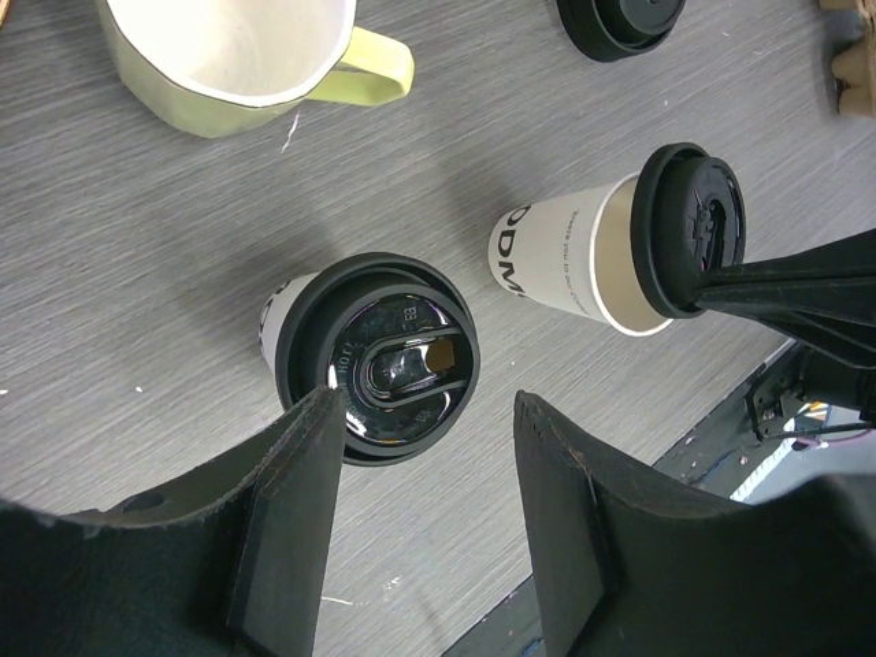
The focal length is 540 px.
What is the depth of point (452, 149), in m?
0.346
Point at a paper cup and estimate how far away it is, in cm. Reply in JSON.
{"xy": [561, 252], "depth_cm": 29.1}
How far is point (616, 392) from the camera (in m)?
0.455
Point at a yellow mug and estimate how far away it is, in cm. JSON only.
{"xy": [216, 67], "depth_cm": 26.6}
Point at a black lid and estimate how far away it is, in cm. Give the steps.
Position in the image: (378, 329)
Opposite edges: (305, 287), (453, 422)
Apparent span = √((453 - 305)² + (422 - 287)²) = 200 px
Physical span ≈ 8.1 cm
Distance = focal length × physical span / apparent span = 540 × 8.1 / 200 = 21.9 cm
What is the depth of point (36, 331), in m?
0.252
